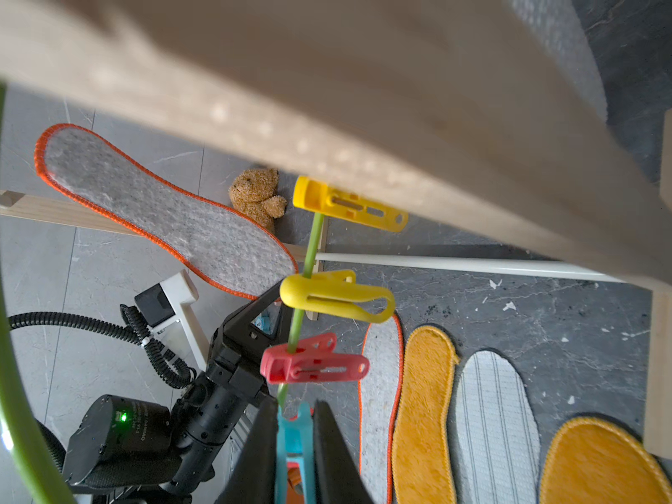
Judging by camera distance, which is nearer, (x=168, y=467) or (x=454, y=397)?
(x=168, y=467)

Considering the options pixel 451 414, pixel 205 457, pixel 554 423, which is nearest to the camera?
pixel 205 457

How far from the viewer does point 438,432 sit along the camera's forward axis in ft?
1.087

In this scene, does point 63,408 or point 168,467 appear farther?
point 63,408

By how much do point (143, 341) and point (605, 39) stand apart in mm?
471

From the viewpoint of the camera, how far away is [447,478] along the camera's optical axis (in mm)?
320

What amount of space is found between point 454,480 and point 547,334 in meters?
0.175

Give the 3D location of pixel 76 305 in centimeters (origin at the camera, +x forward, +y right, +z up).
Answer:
(55.9, -58.1, -11.1)

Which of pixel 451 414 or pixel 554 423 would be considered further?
pixel 451 414

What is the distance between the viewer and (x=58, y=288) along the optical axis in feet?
1.767

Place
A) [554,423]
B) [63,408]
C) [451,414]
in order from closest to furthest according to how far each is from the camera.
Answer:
[554,423] < [451,414] < [63,408]

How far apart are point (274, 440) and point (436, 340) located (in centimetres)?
30.9

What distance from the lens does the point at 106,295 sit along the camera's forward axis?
594 millimetres

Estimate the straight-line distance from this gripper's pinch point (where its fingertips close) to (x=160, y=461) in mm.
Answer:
214

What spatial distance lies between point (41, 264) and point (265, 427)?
2.479 feet

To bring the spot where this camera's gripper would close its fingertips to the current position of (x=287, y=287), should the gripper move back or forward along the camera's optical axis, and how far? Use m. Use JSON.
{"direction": "forward", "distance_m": 0.025}

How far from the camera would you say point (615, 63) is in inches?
10.72

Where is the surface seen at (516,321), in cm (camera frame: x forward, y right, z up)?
(30.1, 17.2, -6.3)

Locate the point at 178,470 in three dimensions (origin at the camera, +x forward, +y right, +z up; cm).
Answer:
(23.2, -13.9, -18.0)

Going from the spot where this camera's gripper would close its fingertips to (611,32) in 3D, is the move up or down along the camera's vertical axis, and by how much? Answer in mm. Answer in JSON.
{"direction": "up", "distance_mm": 225}

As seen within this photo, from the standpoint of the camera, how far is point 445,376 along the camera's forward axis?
1.100 ft

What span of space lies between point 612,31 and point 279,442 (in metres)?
0.390

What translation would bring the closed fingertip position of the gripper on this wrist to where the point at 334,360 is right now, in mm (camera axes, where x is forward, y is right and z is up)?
(38, 11, 4)

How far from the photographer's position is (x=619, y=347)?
0.815 feet

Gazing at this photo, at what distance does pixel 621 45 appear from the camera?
27.1 centimetres

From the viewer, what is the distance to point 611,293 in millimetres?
255

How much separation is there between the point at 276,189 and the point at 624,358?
25.91 inches
